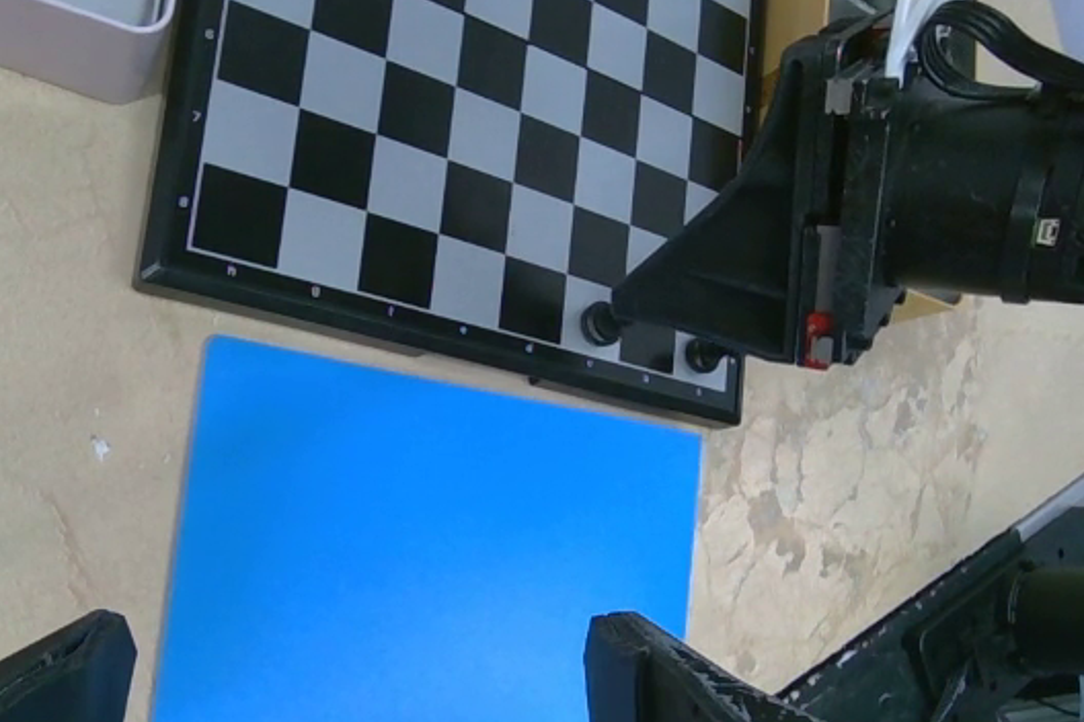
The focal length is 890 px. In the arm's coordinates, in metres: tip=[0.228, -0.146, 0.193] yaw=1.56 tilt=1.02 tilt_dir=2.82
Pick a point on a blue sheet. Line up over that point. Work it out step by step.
Blue sheet: pixel (423, 515)
Spot straight below the gripper: (162, 604)
Error right in the image ≈ 0.100 m
Error up in the image ≈ 0.034 m
Image right, in the arm's axes = (cos(yaw), sin(yaw)) = (cos(1.56), sin(1.56)) = (0.011, 1.000)
Image up, in the arm's axes = (-sin(yaw), cos(yaw)) = (-1.000, 0.011)
Move = error right * image right + error up * image up = 0.100 * (0.011, 1.000) + 0.034 * (-1.000, 0.011) = (-0.033, 0.100) m
New position = tip + move = (0.228, -0.146) + (-0.033, 0.100) = (0.195, -0.046) m
Distance to move = sqrt((-0.033)^2 + 0.100^2) = 0.105 m
Lined up before moving (within 0.02 m)? 0.105 >= 0.02, so no
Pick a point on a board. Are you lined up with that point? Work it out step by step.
Board: pixel (448, 144)
Spot straight below the gripper: (162, 604)
Error right in the image ≈ 0.101 m
Error up in the image ≈ 0.182 m
Image right, in the arm's axes = (cos(yaw), sin(yaw)) = (cos(1.56), sin(1.56)) = (0.011, 1.000)
Image up, in the arm's axes = (-sin(yaw), cos(yaw)) = (-1.000, 0.011)
Move = error right * image right + error up * image up = 0.101 * (0.011, 1.000) + 0.182 * (-1.000, 0.011) = (-0.181, 0.103) m
New position = tip + move = (0.228, -0.146) + (-0.181, 0.103) = (0.047, -0.043) m
Distance to move = sqrt((-0.181)^2 + 0.103^2) = 0.208 m
Lined up (within 0.02 m)? 0.208 >= 0.02, so no
